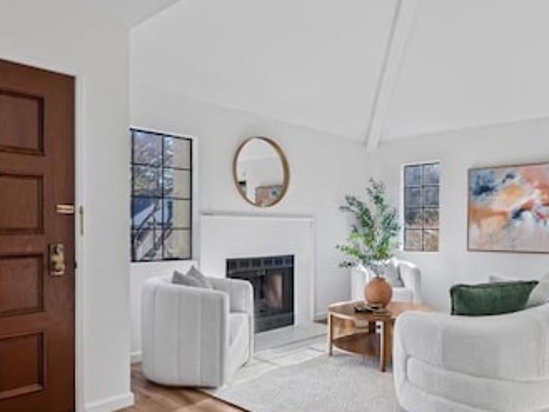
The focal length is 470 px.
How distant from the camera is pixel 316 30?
168 inches

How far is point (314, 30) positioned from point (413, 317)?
2812 mm

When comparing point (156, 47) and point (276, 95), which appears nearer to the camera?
point (156, 47)

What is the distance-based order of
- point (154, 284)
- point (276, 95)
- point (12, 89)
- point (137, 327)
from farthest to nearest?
point (276, 95), point (137, 327), point (154, 284), point (12, 89)

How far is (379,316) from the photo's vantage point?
12.1 feet

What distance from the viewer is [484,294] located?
8.21 ft

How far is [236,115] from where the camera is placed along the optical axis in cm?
501

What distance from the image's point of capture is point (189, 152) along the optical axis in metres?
4.65

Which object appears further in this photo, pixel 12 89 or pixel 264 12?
pixel 264 12

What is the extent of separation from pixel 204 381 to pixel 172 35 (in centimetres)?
271

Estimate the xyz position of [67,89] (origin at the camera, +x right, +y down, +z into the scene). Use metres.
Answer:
(-1.18, -0.67, 2.98)

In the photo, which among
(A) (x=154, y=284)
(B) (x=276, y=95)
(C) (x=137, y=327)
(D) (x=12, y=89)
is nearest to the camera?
(D) (x=12, y=89)

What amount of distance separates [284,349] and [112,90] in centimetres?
260

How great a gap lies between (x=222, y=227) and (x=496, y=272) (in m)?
3.10

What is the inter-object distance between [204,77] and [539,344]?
140 inches

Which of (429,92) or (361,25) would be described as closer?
(361,25)

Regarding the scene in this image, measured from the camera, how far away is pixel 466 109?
5152mm

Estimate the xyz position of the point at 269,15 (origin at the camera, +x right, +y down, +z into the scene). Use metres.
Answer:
(-0.01, -1.56, 4.00)

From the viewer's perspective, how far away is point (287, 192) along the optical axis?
5455 millimetres

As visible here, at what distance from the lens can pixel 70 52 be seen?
2.97 meters

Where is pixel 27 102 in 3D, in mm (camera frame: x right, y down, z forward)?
(-1329, -561, 2842)

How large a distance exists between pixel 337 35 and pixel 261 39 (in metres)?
0.73

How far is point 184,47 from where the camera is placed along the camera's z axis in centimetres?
417
